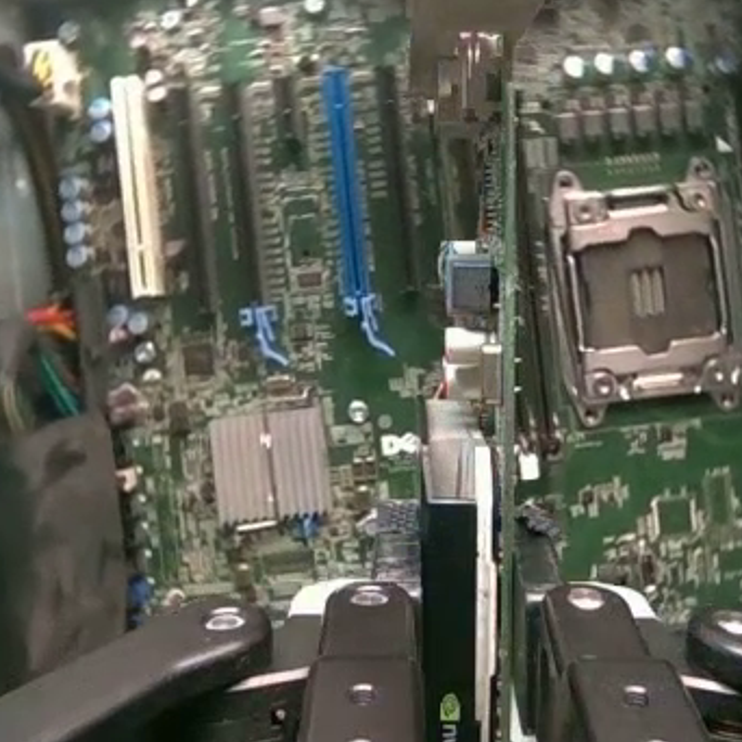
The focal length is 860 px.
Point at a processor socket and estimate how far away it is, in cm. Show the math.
Pixel: (647, 283)
Endpoints: (634, 190), (658, 397)
Apparent span = √((658 − 634)² + (397 − 190)²) = 208 px
Actual span ≈ 8.3 cm
Depth = focal length × actual span / apparent span = 860 × 8.3 / 208 = 34.3 cm
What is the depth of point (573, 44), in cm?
34.7
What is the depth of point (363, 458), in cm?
34.3
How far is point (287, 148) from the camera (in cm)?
34.5
